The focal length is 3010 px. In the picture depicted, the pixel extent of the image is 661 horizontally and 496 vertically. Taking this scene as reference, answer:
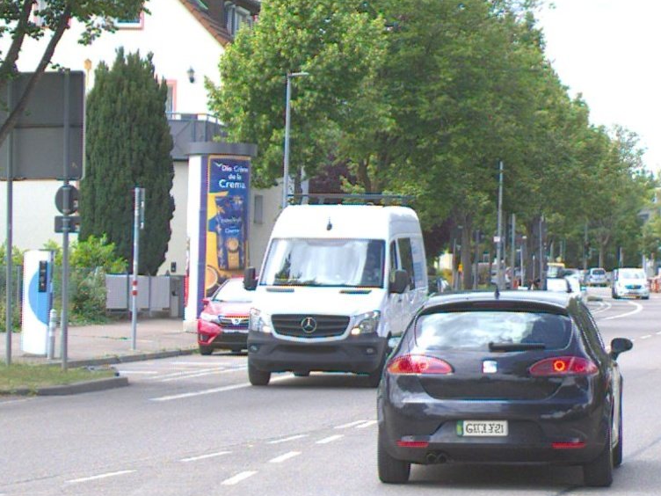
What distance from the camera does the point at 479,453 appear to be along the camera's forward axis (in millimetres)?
21113

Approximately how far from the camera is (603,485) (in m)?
21.5

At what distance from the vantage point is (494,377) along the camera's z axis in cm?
2102

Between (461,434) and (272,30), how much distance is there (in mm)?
54701

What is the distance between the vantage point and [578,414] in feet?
69.3

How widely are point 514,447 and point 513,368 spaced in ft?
1.83

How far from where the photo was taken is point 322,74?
73.4 metres

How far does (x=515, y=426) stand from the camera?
69.0 ft

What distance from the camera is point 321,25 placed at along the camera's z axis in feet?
242

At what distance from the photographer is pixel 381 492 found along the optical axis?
845 inches

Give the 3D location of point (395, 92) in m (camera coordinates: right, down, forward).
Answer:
(1.59, -3.78, 74.01)

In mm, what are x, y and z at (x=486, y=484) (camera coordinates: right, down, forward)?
(1153, 1732, 22265)

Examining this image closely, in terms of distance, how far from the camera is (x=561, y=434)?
21.1 m

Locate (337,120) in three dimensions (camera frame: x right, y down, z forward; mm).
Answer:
(158, -3077, 73720)
